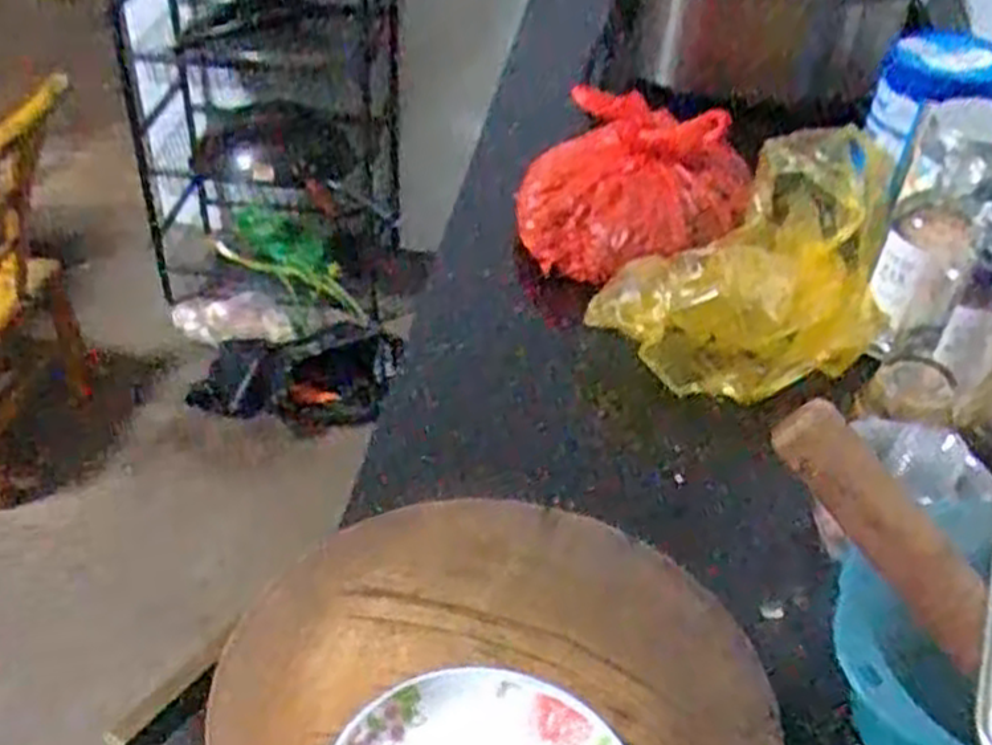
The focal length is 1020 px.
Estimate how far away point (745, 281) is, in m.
0.943
